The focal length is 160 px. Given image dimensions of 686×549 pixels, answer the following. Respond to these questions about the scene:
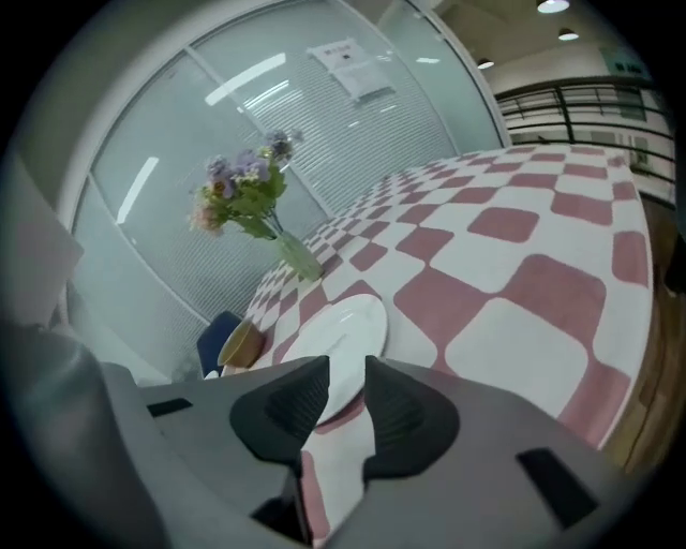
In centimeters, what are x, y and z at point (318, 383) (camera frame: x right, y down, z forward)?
(-1.7, 6.6, 9.2)

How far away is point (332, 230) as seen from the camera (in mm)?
690

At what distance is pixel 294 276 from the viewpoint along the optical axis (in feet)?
1.777

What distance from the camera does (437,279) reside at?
18.0 centimetres

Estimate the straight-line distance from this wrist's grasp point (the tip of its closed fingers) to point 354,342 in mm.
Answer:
84

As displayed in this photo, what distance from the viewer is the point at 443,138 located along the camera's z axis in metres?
0.901

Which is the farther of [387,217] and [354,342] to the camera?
[387,217]

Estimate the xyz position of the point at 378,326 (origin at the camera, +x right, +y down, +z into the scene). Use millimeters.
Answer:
(36, 54, 174)

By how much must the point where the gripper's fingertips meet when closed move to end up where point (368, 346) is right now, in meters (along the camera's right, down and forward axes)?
(0.031, 0.022, 0.062)

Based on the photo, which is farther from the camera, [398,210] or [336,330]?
[398,210]

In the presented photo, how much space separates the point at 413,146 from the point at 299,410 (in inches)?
52.74

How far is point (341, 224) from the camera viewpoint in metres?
0.664

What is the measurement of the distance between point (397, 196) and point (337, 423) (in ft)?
1.923

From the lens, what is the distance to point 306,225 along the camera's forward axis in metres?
0.923

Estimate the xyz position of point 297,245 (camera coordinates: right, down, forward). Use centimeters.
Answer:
(-10.6, -7.1, 34.5)

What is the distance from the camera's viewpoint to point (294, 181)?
81.6 cm

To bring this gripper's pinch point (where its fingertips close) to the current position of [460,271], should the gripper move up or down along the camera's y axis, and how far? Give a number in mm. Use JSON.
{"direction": "up", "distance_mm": 60}

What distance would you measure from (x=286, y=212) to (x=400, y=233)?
76.6 cm

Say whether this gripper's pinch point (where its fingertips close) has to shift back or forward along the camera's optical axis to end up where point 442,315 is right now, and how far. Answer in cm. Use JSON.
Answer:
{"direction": "forward", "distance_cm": 4.0}

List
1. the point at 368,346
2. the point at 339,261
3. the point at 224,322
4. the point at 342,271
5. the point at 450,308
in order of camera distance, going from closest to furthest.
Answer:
the point at 450,308, the point at 368,346, the point at 342,271, the point at 339,261, the point at 224,322

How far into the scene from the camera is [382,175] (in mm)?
912

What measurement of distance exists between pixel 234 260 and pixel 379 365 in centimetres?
106.4

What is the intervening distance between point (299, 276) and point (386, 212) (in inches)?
12.83

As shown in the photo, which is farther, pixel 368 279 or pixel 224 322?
pixel 224 322

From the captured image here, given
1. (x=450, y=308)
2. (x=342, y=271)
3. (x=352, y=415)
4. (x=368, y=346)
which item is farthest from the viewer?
(x=342, y=271)

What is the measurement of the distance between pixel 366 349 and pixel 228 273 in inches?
41.42

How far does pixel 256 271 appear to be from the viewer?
3.090 ft
